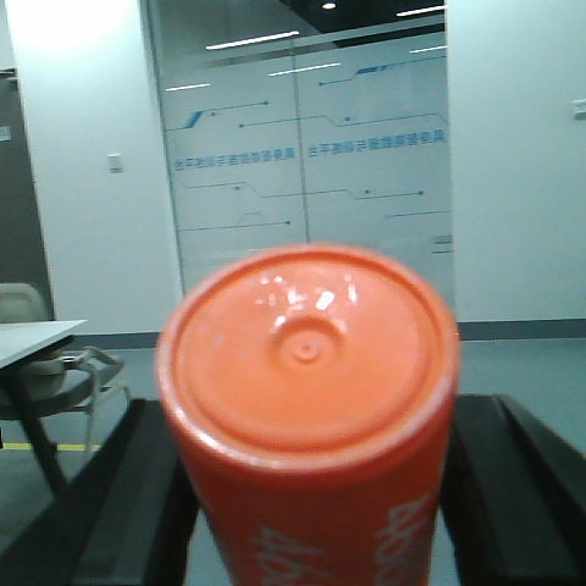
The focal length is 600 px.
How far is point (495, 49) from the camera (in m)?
3.19
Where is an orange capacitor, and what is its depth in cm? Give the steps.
Pixel: (307, 403)
Edge pixels: (165, 415), (452, 415)
Apparent size = 452 - 165 = 287 px
Real size ≈ 3.9 cm
Depth = focal length · real size / apparent size = 600 · 3.9 / 287 = 8.2 cm
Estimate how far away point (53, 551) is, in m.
0.08
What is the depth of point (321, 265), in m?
0.10
